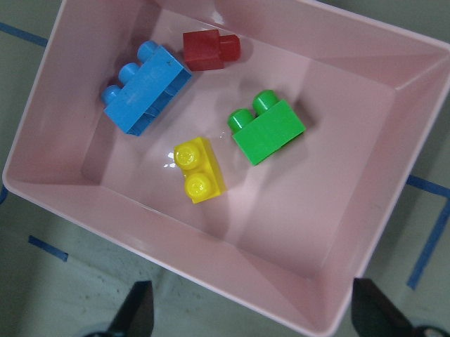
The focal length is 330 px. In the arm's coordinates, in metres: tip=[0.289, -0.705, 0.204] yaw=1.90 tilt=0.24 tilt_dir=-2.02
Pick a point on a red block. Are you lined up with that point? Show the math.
Red block: at (208, 49)
Where the gripper would land: (269, 230)
Gap right in the image ≈ -0.055 m
Gap up in the image ≈ 0.190 m
Image right, in the arm's axes = (cos(yaw), sin(yaw)) = (cos(1.90), sin(1.90)) = (-0.323, 0.946)
Image up, in the arm's axes = (-sin(yaw), cos(yaw)) = (-0.946, -0.323)
Move = gap right × image right + gap up × image up = -0.055 × (-0.323, 0.946) + 0.190 × (-0.946, -0.323) = (-0.162, -0.113) m
Target = tip + move = (0.289, -0.705) + (-0.162, -0.113) = (0.127, -0.818) m
Length of the move = √((-0.162)² + (-0.113)²) = 0.198 m
Lined up (within 0.02 m)? 0.198 ≥ 0.02, so no
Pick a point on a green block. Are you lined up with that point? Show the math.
Green block: at (260, 135)
Where the gripper would land: (269, 230)
Gap right in the image ≈ -0.004 m
Gap up in the image ≈ 0.100 m
Image right, in the arm's axes = (cos(yaw), sin(yaw)) = (cos(1.90), sin(1.90)) = (-0.323, 0.946)
Image up, in the arm's axes = (-sin(yaw), cos(yaw)) = (-0.946, -0.323)
Move = gap right × image right + gap up × image up = -0.004 × (-0.323, 0.946) + 0.100 × (-0.946, -0.323) = (-0.093, -0.036) m
Target = tip + move = (0.289, -0.705) + (-0.093, -0.036) = (0.196, -0.741) m
Length of the move = √((-0.093)² + (-0.036)²) = 0.100 m
Lined up (within 0.02 m)? 0.100 ≥ 0.02, so no
